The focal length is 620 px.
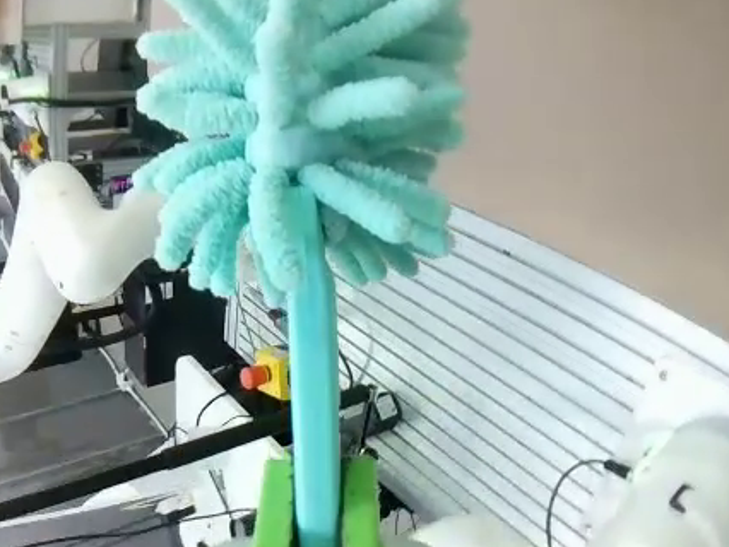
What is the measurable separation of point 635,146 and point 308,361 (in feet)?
1.273

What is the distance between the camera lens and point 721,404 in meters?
0.512

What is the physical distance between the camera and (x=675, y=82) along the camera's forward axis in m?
0.388

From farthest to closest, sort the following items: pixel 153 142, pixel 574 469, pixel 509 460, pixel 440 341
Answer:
pixel 153 142, pixel 440 341, pixel 509 460, pixel 574 469

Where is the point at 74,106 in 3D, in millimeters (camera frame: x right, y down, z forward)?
(-1034, -628, 2020)

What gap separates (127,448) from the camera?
4.124 m

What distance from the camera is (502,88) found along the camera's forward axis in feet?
1.642

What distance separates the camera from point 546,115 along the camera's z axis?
474 millimetres

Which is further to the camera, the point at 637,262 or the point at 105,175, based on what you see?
the point at 105,175

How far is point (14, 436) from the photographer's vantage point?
3.788 metres

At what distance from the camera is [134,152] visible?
7.954 ft

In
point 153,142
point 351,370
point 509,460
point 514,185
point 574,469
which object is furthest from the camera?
point 153,142

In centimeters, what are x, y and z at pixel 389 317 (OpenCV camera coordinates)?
(3.5, 6.0, 85.8)

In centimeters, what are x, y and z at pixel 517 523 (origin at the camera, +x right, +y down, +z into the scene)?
(19.9, 31.2, 72.3)

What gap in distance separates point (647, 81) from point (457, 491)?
59.2cm

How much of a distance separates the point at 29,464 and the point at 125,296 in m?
2.272

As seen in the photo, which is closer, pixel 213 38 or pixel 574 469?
pixel 213 38

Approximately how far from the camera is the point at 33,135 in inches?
81.08

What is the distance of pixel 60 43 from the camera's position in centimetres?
194.8

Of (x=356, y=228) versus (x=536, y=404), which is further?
(x=536, y=404)

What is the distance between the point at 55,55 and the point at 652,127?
2.129 metres

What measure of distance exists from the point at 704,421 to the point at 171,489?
85.8 centimetres

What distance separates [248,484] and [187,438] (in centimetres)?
19.1
